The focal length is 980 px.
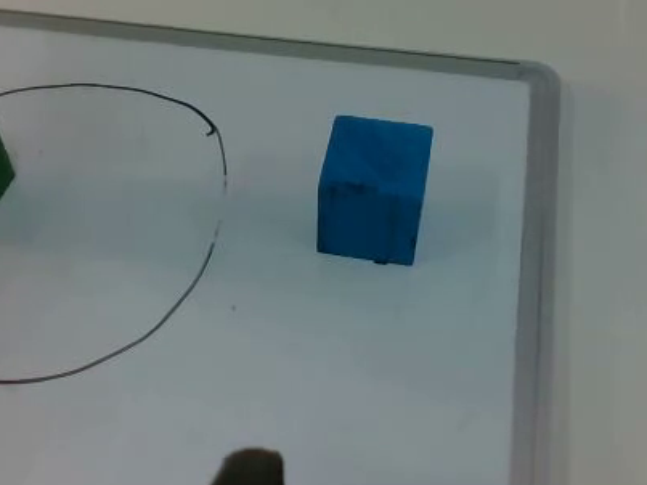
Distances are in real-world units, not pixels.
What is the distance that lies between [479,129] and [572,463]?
0.697 feet

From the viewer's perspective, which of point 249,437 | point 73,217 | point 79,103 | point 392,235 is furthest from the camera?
point 79,103

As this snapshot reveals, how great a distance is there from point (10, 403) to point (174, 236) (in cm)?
11.8

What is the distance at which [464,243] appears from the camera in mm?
502

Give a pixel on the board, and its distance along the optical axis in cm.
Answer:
(532, 323), 46.9 cm

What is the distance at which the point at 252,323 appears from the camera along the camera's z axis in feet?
1.535

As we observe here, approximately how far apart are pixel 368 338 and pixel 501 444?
0.080 m

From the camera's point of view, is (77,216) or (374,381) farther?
(77,216)

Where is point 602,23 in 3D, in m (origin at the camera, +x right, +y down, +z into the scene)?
(0.179, -0.141, 0.633)

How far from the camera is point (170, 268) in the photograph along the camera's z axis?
0.491 meters

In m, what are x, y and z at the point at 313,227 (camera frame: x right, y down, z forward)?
(-0.005, -0.008, 0.509)

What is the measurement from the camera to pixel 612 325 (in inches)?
18.57

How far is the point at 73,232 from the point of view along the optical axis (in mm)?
508

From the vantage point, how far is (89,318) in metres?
0.470

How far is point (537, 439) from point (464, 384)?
0.131 feet

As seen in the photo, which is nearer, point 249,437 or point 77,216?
point 249,437

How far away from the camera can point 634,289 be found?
48.7 cm

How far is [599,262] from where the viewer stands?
49.9 centimetres
